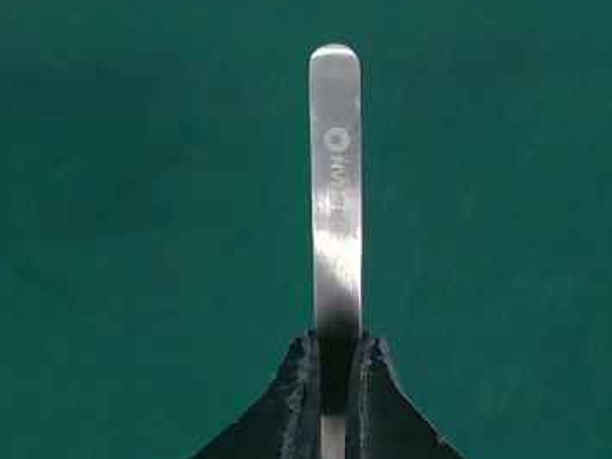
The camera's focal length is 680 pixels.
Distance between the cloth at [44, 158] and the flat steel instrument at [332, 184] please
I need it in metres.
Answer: 0.134 m
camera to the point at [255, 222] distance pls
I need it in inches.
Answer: The point at [255, 222] sits about 9.5 in away.
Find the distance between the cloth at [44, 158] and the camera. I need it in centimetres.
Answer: Somewhere near 22.8 cm.
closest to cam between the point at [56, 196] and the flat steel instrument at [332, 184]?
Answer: Pretty sure it's the flat steel instrument at [332, 184].
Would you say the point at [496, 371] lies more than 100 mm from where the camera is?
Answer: Yes
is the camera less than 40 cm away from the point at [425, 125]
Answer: Yes
